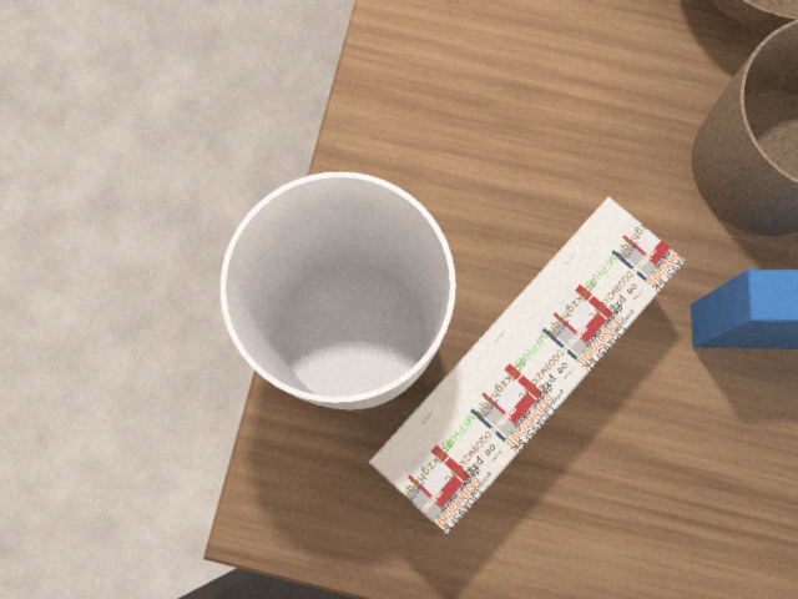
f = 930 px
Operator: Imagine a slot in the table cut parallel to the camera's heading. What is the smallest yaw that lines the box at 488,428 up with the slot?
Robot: 44°
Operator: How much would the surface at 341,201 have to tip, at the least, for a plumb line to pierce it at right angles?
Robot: 88°
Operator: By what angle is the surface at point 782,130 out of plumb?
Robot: 90°
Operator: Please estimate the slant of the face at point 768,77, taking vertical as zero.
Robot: 3°
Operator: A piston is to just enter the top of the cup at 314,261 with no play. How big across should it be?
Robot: 9.0 cm
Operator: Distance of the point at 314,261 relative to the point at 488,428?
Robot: 12.9 cm
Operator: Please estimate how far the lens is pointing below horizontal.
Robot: 79°
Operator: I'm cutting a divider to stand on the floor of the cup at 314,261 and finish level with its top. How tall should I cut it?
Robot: 12.8 cm
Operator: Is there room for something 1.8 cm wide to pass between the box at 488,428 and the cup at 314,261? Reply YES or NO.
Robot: NO
